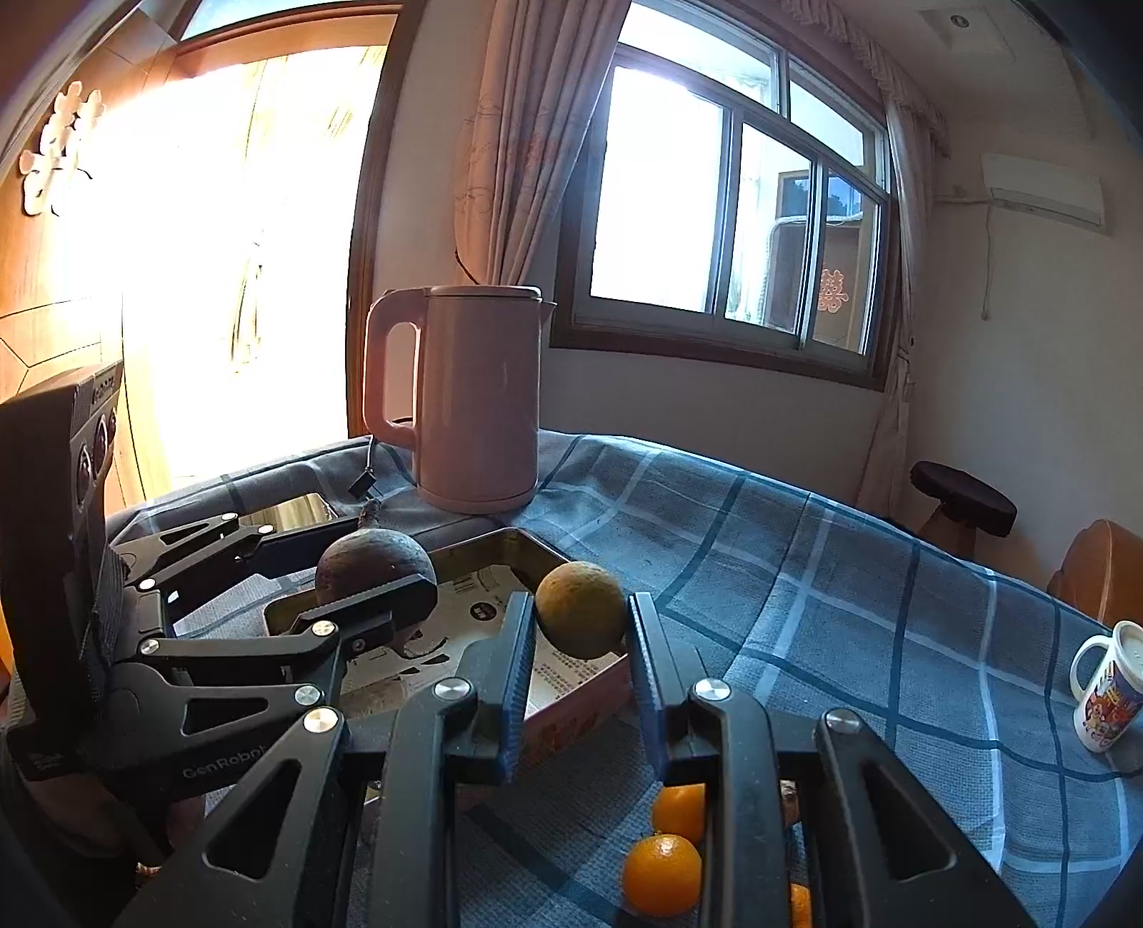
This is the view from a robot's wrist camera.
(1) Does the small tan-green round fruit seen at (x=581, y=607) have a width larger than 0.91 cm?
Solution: Yes.
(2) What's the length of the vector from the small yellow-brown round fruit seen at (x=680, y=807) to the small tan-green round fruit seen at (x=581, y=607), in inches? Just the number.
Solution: 5.0
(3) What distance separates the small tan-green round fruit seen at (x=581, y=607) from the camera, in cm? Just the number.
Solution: 10.8
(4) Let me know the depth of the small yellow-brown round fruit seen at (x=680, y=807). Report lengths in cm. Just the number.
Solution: 15.4
